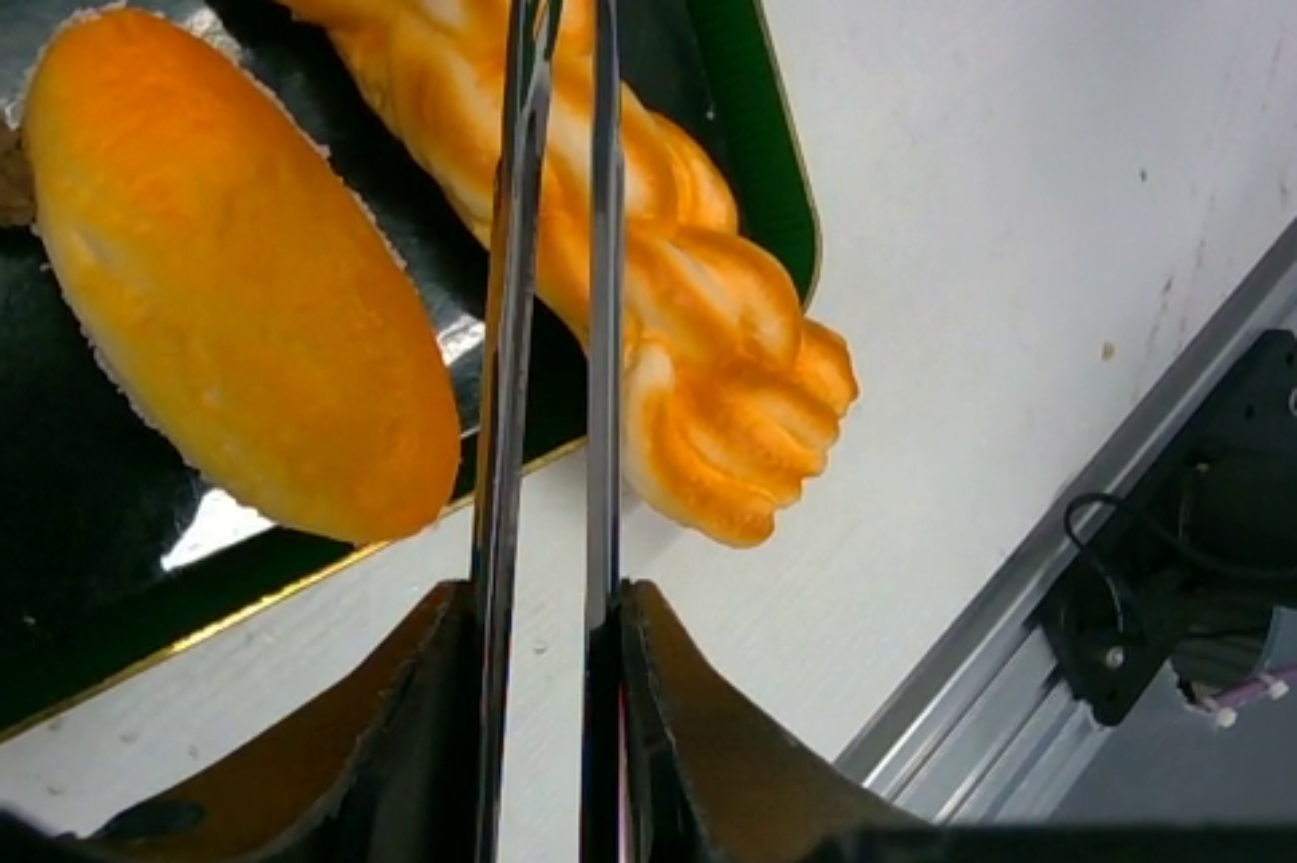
More than 10 centimetres wide: is that true of the orange oval roll?
No
Please estimate the real-world length of the orange oval roll, taking its longest visible dimension. Reply in plain English.
around 11.1 centimetres
